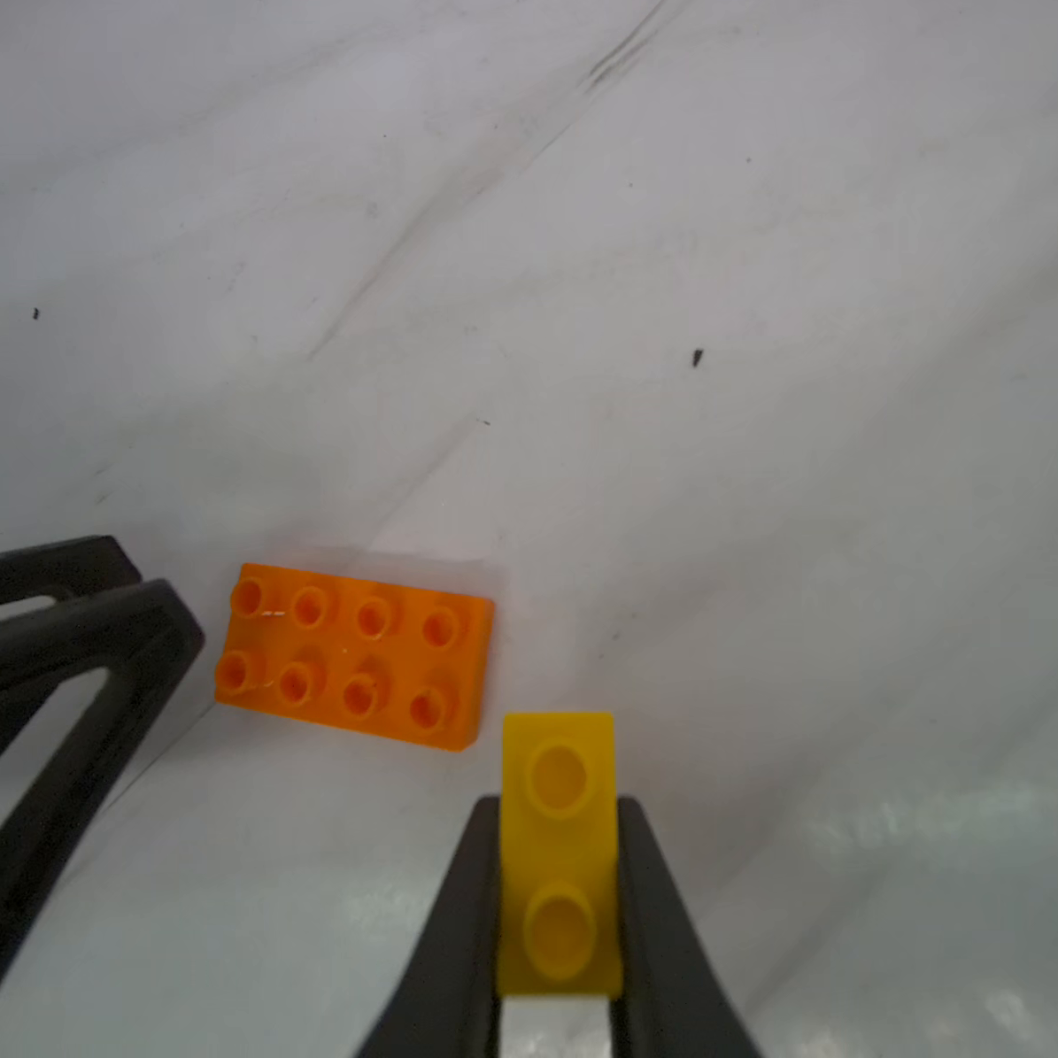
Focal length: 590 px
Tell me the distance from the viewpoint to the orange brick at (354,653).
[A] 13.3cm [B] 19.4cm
A
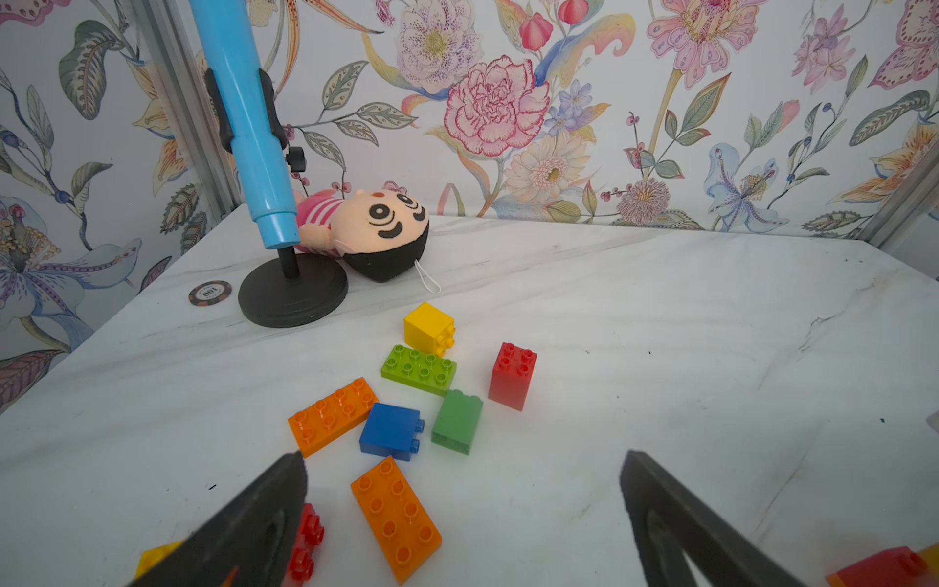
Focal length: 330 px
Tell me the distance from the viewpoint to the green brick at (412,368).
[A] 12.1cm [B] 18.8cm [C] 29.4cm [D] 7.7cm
C
